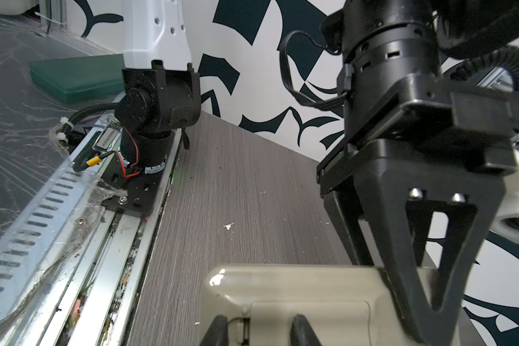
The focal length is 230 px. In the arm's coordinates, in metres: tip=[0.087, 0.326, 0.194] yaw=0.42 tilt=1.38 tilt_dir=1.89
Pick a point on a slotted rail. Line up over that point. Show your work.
Slotted rail: at (53, 213)
Spot straight below the gripper: (258, 326)
Gap right in the image ≈ -0.167 m
Gap up in the image ≈ 0.150 m
Image right, in the arm's axes = (cos(yaw), sin(yaw)) = (cos(0.42), sin(0.42)) = (0.913, 0.408)
Image up, in the arm's axes = (-sin(yaw), cos(yaw)) = (-0.408, 0.913)
Move = gap right · image right + gap up · image up = -0.167 · (0.913, 0.408) + 0.150 · (-0.408, 0.913) = (-0.214, 0.069) m
New position = tip + move = (0.087, 0.326) + (-0.214, 0.069) = (-0.127, 0.395) m
Distance to move = √((-0.214)² + 0.069²) = 0.225 m
Lined up already (within 0.02 m)? 0.225 ≥ 0.02, so no
